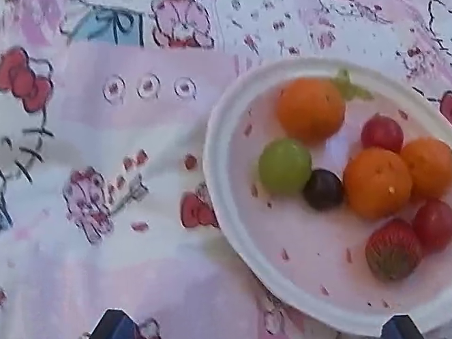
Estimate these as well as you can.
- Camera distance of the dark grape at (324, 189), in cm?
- Estimated at 24.7 cm.
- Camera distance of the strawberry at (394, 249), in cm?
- Estimated at 22.3 cm.
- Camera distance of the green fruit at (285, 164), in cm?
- Estimated at 23.8 cm.
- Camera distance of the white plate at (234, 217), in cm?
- Estimated at 21.4 cm.
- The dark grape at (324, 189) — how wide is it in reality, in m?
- I'd put it at 0.026 m.
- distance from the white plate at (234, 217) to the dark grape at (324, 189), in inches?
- Just about 2.5 in.
